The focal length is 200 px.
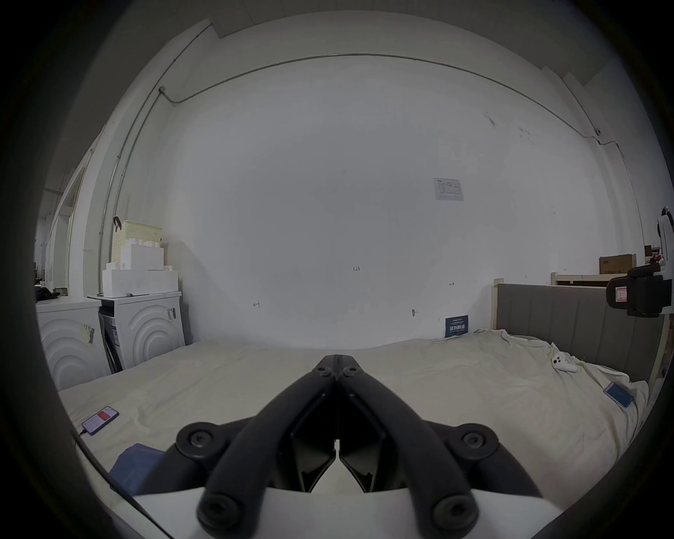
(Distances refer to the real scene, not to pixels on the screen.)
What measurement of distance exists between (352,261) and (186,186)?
1.51 metres

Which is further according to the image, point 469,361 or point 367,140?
point 367,140

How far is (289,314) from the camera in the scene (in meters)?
1.18

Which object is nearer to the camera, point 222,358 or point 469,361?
point 469,361

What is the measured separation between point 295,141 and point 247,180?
0.44 meters

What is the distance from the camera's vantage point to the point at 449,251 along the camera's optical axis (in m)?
1.14

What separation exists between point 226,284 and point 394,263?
1102 millimetres

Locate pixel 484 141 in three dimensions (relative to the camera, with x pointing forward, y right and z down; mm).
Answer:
(1131, 1237, -1076)

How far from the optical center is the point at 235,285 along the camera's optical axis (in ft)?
3.96

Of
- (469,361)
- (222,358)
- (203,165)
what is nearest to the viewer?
(469,361)

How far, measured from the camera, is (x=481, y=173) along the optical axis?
1.13 m

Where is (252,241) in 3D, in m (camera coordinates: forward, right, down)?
(1.207, -0.551, -0.184)

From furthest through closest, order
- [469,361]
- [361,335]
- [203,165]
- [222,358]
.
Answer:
[203,165]
[361,335]
[222,358]
[469,361]

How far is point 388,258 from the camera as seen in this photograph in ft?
3.80

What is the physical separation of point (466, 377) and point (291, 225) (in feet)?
3.93

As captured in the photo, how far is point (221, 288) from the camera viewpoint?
1.22 meters

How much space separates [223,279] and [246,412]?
0.97 m

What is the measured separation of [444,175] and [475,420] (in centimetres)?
138.3

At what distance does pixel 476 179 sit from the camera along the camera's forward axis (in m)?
1.14

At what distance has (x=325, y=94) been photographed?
1.21 meters

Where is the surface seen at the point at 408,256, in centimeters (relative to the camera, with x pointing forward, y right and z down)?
(115.4, 42.6, -8.0)

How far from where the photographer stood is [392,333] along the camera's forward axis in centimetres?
113.9

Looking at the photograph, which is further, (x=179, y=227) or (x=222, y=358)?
(x=179, y=227)
